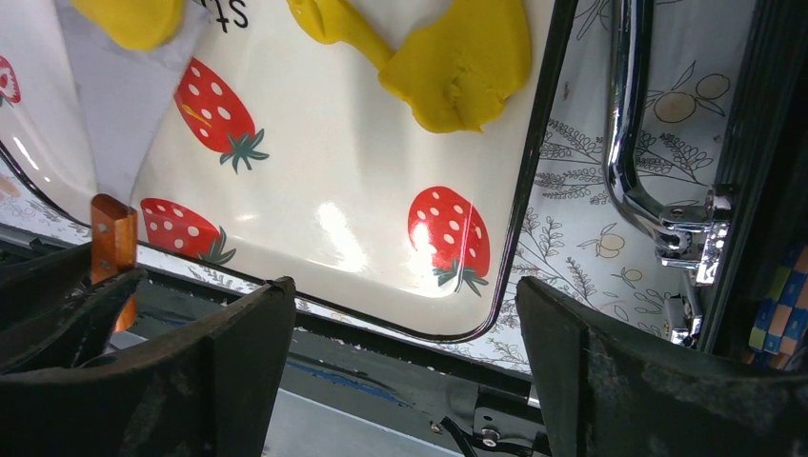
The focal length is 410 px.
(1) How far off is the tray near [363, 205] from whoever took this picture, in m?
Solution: approximately 0.208 metres
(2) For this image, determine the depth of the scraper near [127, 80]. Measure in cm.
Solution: approximately 21.4 centimetres
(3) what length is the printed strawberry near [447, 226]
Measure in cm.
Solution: approximately 5.5 centimetres
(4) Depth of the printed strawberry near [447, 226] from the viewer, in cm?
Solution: approximately 19.7 centimetres
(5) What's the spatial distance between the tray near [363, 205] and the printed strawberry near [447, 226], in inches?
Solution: approximately 1.7 inches
